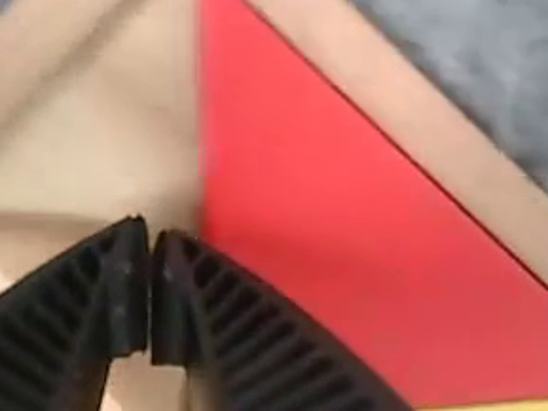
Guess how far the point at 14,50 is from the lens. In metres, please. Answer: 0.114
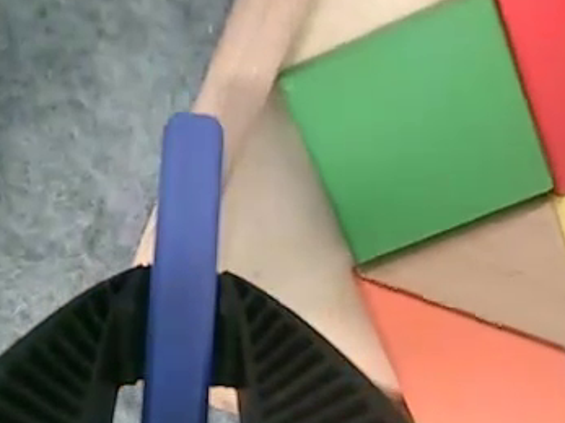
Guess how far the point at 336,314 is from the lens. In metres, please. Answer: 0.141
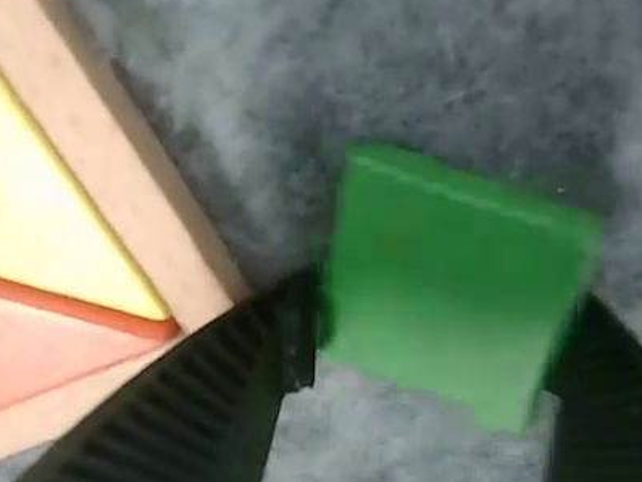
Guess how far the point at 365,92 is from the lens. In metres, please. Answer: 0.099
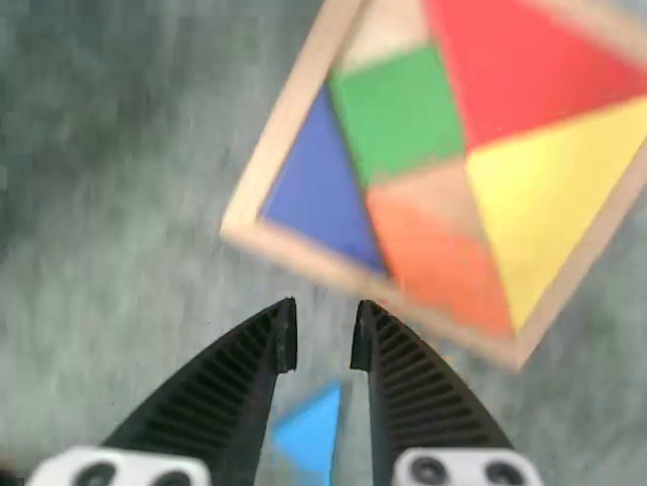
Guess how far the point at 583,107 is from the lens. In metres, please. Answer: 0.145
